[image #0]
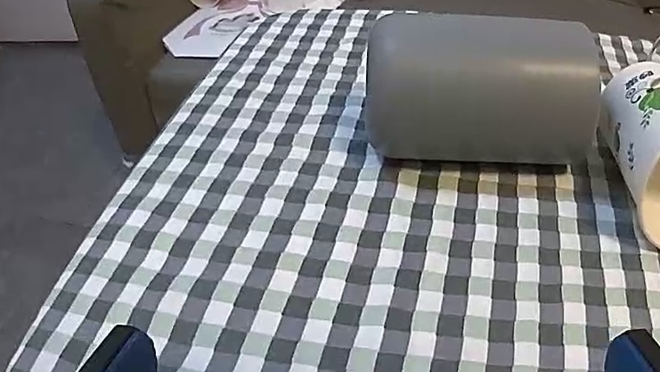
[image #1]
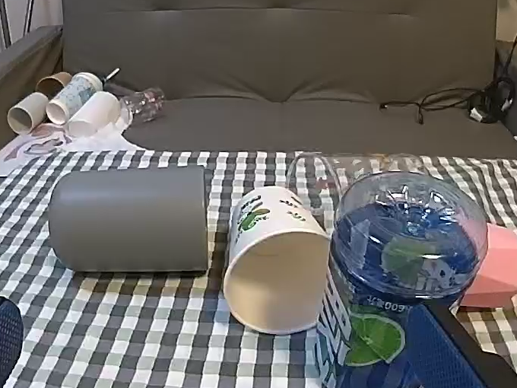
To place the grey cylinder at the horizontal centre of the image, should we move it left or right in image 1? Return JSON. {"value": "right"}
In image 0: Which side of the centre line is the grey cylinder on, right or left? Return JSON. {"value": "right"}
